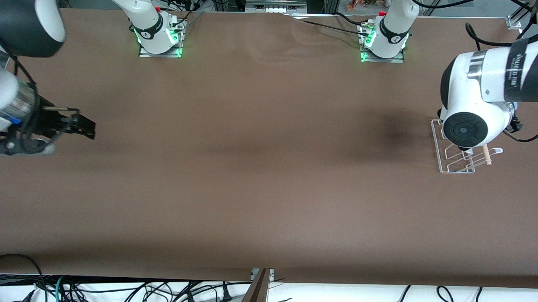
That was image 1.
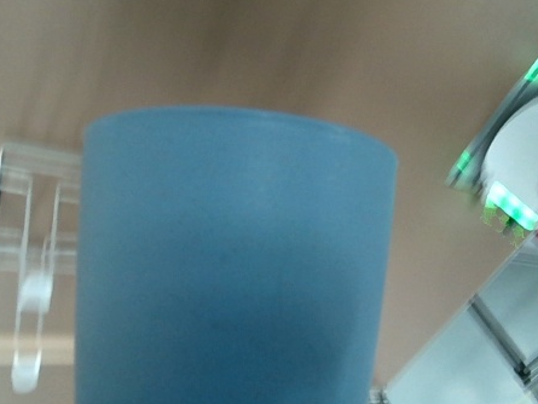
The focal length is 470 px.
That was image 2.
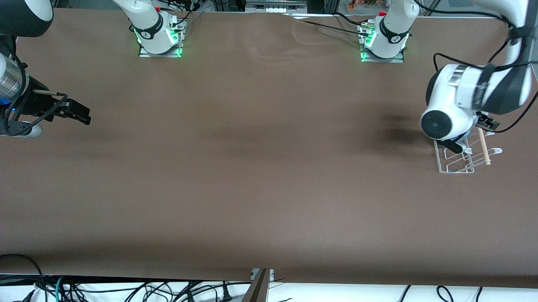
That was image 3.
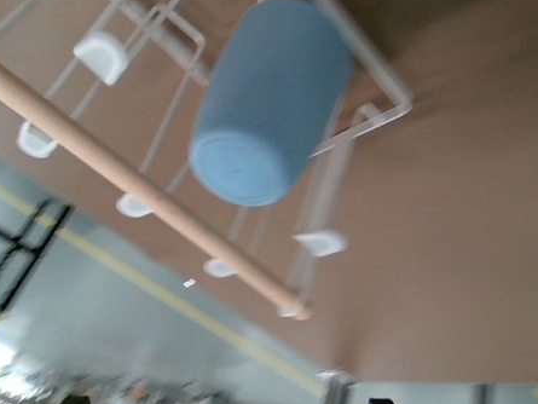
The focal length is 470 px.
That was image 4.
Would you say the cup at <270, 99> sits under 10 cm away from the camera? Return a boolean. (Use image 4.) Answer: False
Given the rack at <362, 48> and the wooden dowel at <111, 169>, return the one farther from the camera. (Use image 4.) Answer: Farther: the rack
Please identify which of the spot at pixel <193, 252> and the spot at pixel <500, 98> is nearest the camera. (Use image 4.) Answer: The spot at pixel <500, 98> is closer.
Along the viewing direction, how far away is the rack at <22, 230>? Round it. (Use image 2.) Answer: Roughly 47 cm.
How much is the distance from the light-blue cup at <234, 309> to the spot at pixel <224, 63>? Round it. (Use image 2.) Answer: approx 38 cm
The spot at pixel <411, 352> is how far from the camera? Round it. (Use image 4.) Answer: Looks like 74 cm.
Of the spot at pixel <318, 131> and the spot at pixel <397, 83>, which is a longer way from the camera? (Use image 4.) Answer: The spot at pixel <397, 83> is the farther one.
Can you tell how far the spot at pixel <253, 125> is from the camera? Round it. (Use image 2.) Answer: The camera is 8 cm from the spot at pixel <253, 125>.
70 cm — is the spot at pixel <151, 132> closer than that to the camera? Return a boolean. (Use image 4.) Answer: True
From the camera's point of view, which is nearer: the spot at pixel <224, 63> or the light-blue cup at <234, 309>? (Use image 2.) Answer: The light-blue cup at <234, 309> is nearer.
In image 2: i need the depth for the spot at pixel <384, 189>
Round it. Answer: 10 cm.
